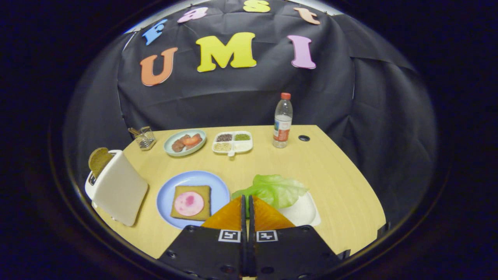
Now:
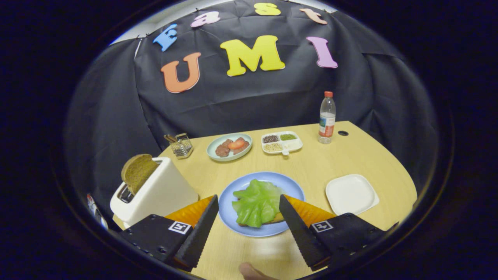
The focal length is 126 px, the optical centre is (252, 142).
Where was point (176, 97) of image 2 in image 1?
[149, 90]
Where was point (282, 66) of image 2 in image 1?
[253, 64]
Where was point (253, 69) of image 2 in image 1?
[223, 66]
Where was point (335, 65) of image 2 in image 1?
[312, 66]
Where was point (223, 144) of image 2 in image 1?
[180, 139]
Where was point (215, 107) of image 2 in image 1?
[182, 101]
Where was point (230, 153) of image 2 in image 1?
[183, 149]
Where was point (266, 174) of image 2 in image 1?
[203, 173]
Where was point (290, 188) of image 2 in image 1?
[220, 190]
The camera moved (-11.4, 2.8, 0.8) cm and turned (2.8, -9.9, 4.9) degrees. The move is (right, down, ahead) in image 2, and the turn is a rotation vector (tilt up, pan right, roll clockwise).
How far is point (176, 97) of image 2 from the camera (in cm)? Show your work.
Same point in image 1: (149, 90)
Lens distortion: too large to triangulate
Depth by eye ≈ 69.4 cm
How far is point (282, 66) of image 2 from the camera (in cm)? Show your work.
Same point in image 1: (253, 64)
Lens distortion: too large to triangulate
Depth by eye ≈ 61.1 cm
